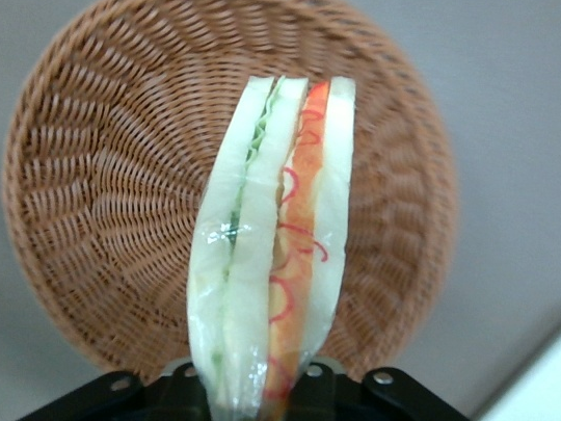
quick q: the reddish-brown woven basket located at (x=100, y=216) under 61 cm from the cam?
yep
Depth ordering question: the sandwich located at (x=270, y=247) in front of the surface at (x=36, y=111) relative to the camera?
yep
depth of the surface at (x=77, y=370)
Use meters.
0.356 m
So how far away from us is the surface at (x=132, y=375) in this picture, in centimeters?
11.5 cm
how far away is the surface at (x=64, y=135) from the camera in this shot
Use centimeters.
27.8 cm
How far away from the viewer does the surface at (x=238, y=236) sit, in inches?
5.0 in
